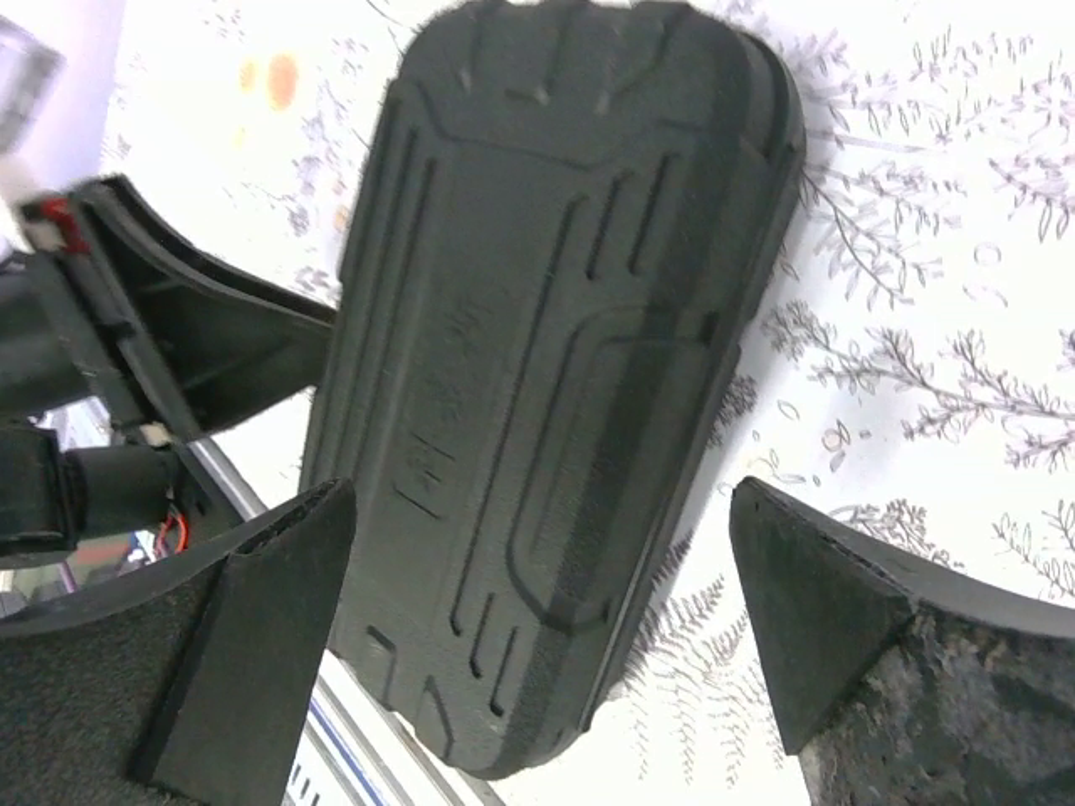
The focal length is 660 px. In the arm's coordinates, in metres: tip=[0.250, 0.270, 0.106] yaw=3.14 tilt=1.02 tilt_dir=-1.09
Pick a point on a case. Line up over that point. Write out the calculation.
Case: pixel (576, 200)
Where the gripper would land: (665, 470)
Gap right in the image ≈ -0.015 m
Gap up in the image ≈ 0.077 m
Image right, in the arm's axes = (cos(yaw), sin(yaw)) = (cos(3.14), sin(3.14)) = (-1.000, 0.002)
Image up, in the arm's axes = (-sin(yaw), cos(yaw)) = (-0.002, -1.000)
Move = gap right * image right + gap up * image up = -0.015 * (-1.000, 0.002) + 0.077 * (-0.002, -1.000) = (0.015, -0.077) m
Target = tip + move = (0.250, 0.270) + (0.015, -0.077) = (0.265, 0.193) m
Distance to move = sqrt(0.015^2 + (-0.077)^2) = 0.078 m
Lined up to begin with (within 0.02 m)? 0.078 >= 0.02, so no
